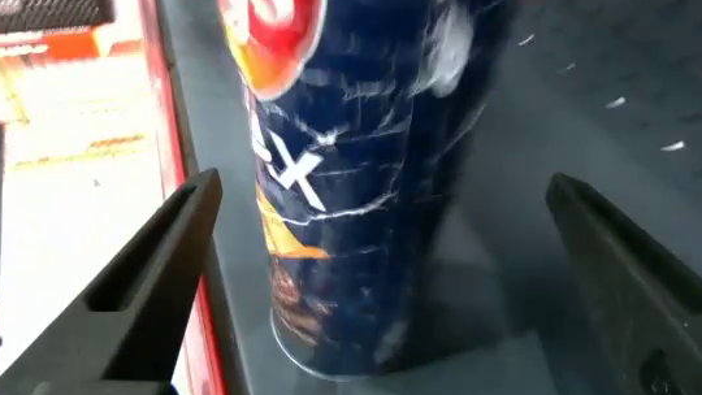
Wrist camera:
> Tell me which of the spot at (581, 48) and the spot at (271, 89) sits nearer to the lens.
the spot at (271, 89)
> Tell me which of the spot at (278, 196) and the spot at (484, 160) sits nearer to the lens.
the spot at (278, 196)
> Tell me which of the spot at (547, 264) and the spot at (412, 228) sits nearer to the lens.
the spot at (412, 228)
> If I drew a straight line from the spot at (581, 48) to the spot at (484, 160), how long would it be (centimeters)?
13.0 centimetres
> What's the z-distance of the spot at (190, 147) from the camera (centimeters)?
28.9 centimetres
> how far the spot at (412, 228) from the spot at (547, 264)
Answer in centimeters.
16.0 centimetres
